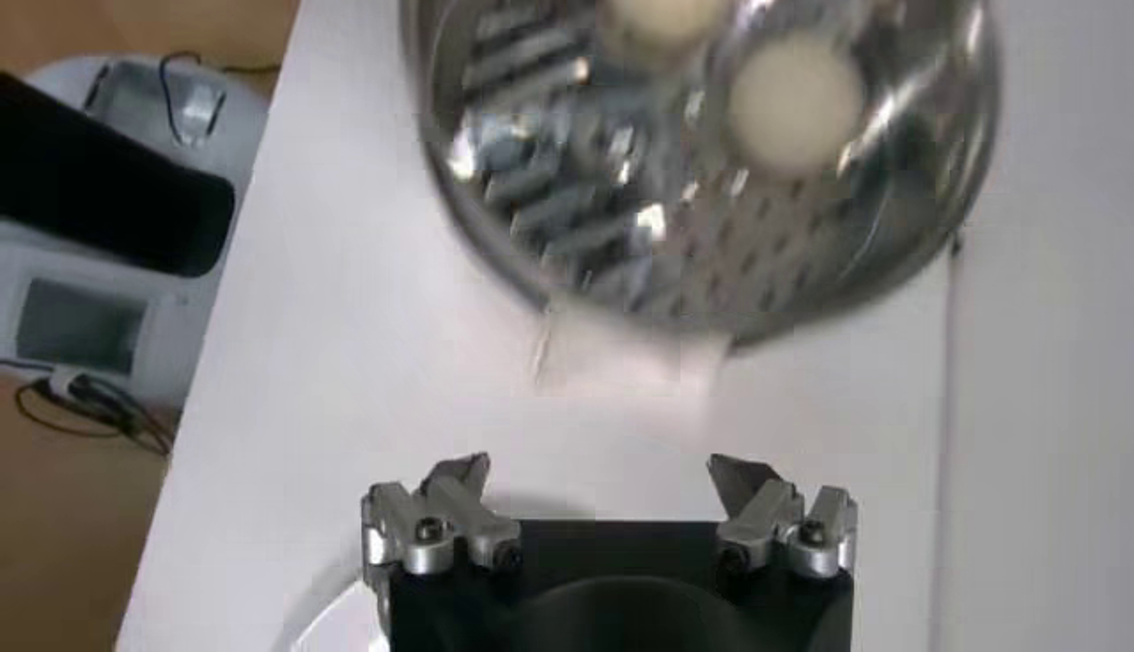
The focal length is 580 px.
### Checking: how far is the steamer from my camera right now?
[A] 32.7 centimetres [B] 67.0 centimetres
[A] 32.7 centimetres

### How wide is the baozi, so I know how far to open the claw?
[A] 16.4 centimetres [B] 10.8 centimetres [C] 7.1 centimetres
[C] 7.1 centimetres

### How far does the baozi lie from the point of view of this shot?
[A] 17.1 centimetres [B] 30.7 centimetres [C] 5.3 centimetres [D] 9.5 centimetres
[B] 30.7 centimetres

